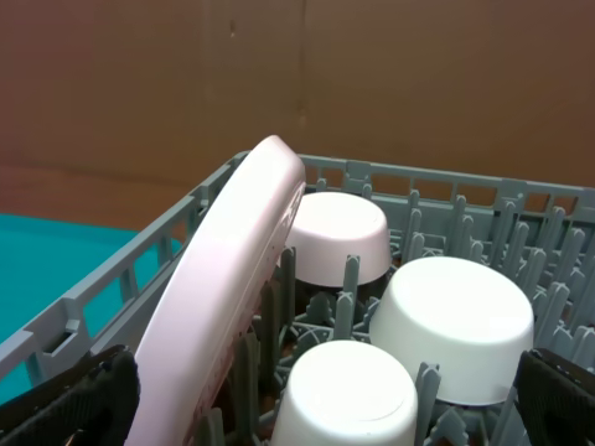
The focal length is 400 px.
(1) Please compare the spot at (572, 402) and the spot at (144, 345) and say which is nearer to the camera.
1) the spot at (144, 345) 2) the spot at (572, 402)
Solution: 2
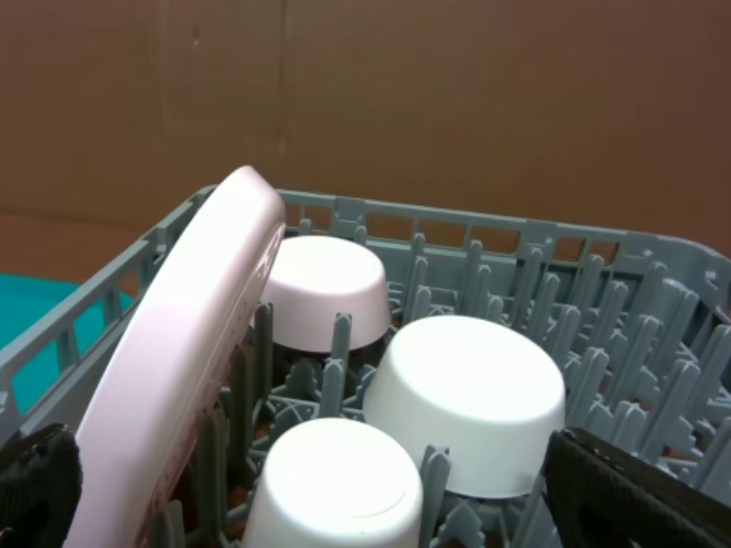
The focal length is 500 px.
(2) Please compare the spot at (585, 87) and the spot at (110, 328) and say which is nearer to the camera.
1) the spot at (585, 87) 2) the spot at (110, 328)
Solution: 2
